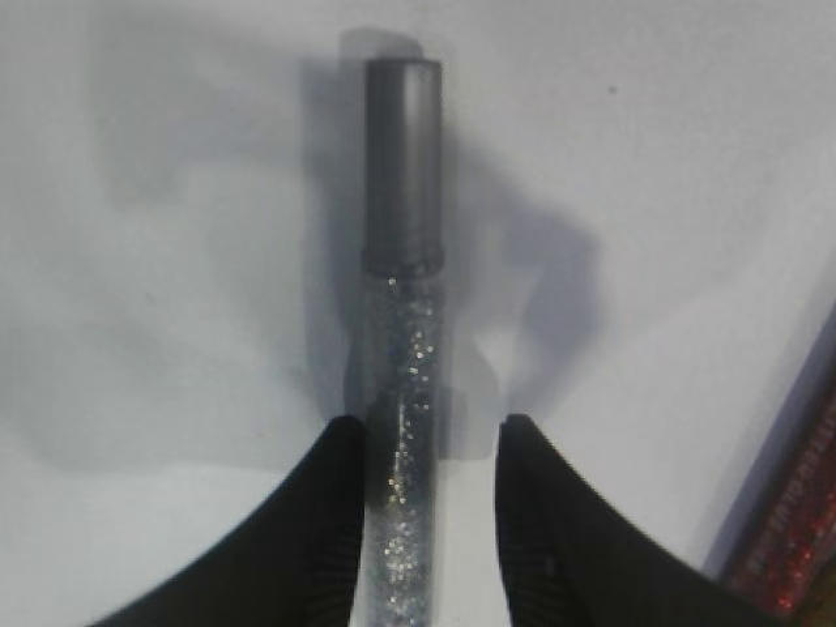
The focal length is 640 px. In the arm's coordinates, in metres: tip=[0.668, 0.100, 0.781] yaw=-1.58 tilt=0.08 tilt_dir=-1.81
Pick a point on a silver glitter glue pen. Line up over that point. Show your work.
Silver glitter glue pen: pixel (402, 327)
Going straight down, the gripper lands at: (432, 481)
Error right in the picture ≈ -0.005 m
Error up in the picture ≈ 0.032 m
Picture right, in the arm's axes = (cos(yaw), sin(yaw)) = (cos(-1.58), sin(-1.58)) = (-0.009, -1.000)
Picture up, in the arm's axes = (-sin(yaw), cos(yaw)) = (1.000, -0.009)
Move = error right × picture right + error up × picture up = -0.005 × (-0.009, -1.000) + 0.032 × (1.000, -0.009) = (0.032, 0.005) m
Goal = tip + move = (0.668, 0.100) + (0.032, 0.005) = (0.700, 0.105) m
Distance to move = √(0.032² + 0.005²) = 0.032 m
Already lined up (within 0.02 m)? 0.032 ≥ 0.02, so no
